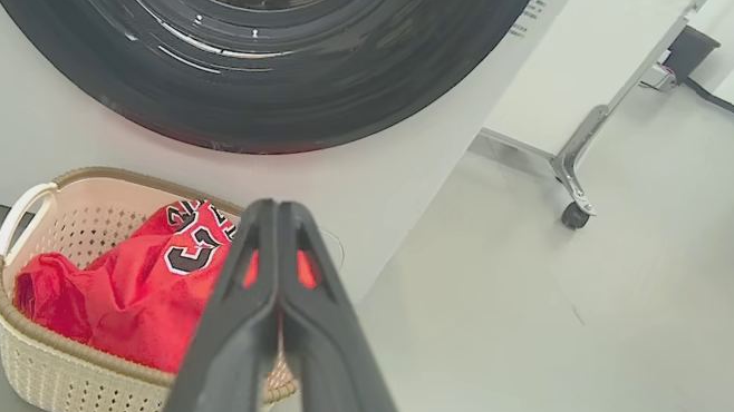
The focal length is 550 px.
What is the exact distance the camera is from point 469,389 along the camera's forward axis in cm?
73.4

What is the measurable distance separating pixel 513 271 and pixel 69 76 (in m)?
0.768

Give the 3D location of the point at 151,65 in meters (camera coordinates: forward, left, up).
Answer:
(0.465, 0.193, 0.128)

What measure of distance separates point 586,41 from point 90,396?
1134 millimetres

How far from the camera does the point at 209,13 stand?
471 mm

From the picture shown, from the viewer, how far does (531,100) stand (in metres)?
1.268

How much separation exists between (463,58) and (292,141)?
16.8cm

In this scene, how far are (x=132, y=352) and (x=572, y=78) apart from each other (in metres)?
1.096

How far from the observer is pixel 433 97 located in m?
0.492

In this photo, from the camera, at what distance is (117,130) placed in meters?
0.541

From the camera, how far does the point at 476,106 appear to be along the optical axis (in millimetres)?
559

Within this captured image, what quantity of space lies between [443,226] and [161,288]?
2.033ft

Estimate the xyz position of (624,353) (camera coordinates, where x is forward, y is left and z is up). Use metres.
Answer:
(0.968, -0.405, -0.233)

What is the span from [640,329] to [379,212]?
658 mm

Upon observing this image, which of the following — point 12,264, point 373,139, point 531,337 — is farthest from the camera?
point 531,337

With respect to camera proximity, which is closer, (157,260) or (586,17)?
(157,260)

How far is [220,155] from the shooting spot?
56.7cm

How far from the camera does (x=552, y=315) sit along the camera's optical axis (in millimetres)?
944

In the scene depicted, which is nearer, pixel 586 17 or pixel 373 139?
pixel 373 139

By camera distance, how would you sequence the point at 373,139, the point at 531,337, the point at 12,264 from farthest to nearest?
the point at 531,337
the point at 373,139
the point at 12,264

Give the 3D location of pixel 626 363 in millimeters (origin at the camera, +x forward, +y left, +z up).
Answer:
(947, -399, -244)

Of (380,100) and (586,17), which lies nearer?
(380,100)

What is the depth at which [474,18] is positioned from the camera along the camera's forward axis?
46.7 centimetres
